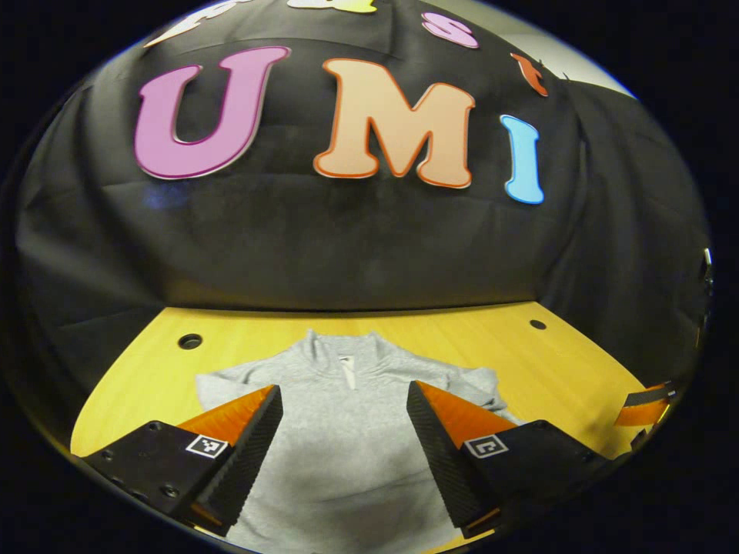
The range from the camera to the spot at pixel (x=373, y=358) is 0.374 meters.
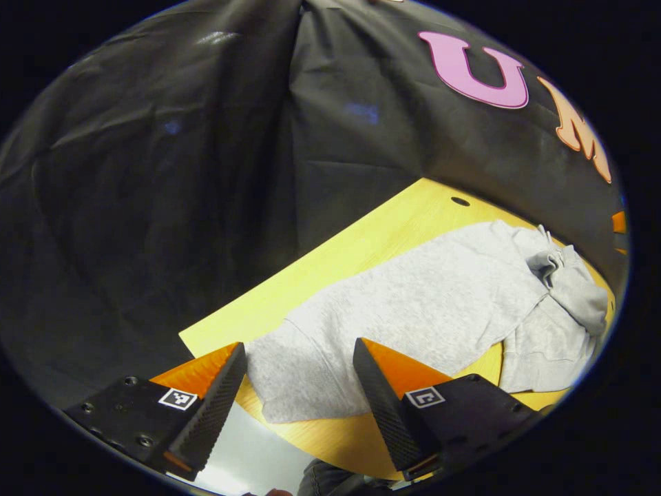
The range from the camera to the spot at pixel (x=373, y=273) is 0.221 meters.
